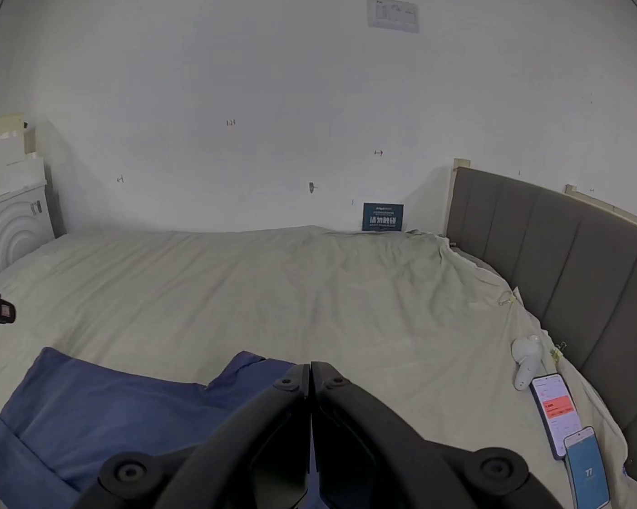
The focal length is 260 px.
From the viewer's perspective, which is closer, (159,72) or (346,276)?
(346,276)

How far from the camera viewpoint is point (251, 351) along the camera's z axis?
1.410 feet

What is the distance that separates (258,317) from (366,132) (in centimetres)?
82.4

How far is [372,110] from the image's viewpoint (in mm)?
915

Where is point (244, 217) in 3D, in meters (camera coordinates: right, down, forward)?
(-0.323, -0.161, 1.097)

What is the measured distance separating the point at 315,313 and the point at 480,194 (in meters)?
0.655

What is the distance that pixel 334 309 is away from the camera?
1.796ft

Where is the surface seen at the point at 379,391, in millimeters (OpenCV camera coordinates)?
(93, 209, 353)

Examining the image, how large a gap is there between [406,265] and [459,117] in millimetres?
726

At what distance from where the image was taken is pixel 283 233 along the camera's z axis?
1010 millimetres

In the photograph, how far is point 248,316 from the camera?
0.519 meters

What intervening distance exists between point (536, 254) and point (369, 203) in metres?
0.707

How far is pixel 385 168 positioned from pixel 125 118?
1.247m

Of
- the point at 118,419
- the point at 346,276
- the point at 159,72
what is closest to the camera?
the point at 118,419

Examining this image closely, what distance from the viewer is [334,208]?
1.079 metres

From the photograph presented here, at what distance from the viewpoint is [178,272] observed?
0.686 meters

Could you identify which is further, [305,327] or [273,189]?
[273,189]

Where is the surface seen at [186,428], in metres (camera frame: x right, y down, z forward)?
(-0.182, 0.243, 0.274)

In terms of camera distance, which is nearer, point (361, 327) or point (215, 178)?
point (361, 327)

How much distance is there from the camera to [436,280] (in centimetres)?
64.0

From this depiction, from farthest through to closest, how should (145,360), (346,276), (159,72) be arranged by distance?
1. (159,72)
2. (346,276)
3. (145,360)

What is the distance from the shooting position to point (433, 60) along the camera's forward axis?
0.808m

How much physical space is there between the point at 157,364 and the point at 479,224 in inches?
36.44
